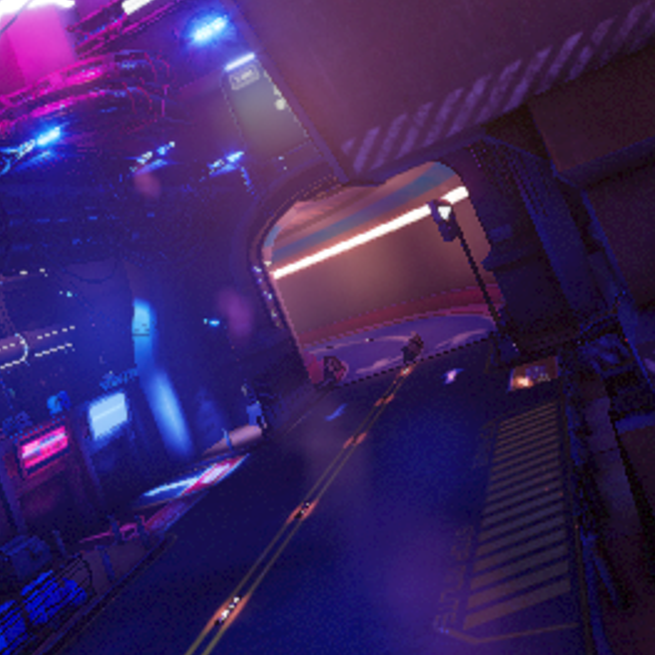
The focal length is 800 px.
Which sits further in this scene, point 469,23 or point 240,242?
point 240,242

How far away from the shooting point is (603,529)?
53.2ft

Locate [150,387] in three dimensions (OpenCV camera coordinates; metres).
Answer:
(-8.83, 2.83, 38.66)

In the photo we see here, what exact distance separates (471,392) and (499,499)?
13.1m

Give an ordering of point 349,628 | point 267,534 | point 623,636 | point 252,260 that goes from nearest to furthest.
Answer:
1. point 623,636
2. point 349,628
3. point 267,534
4. point 252,260

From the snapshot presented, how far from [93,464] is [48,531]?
4.64 m

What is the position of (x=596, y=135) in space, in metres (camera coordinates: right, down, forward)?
(3.67, -2.78, 11.87)

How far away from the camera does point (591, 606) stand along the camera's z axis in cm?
1363

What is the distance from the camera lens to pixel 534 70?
1161 cm

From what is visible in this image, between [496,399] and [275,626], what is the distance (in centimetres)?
1524

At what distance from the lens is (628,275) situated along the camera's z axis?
41.0ft

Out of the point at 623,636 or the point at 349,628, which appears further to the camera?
the point at 349,628

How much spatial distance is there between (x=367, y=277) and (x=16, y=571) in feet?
180

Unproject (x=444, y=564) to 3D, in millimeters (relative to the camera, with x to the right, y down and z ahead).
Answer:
(2168, 4680, 17558)

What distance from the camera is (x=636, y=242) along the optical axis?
12.4 meters

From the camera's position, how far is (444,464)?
80.7 ft

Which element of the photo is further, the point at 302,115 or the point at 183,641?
the point at 183,641

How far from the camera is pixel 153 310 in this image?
1578 inches

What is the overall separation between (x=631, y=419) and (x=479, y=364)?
1025 inches

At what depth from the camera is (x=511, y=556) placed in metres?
16.9

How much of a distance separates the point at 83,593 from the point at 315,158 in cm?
2610

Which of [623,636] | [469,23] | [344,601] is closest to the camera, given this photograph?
[469,23]

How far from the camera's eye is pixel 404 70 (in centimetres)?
1134
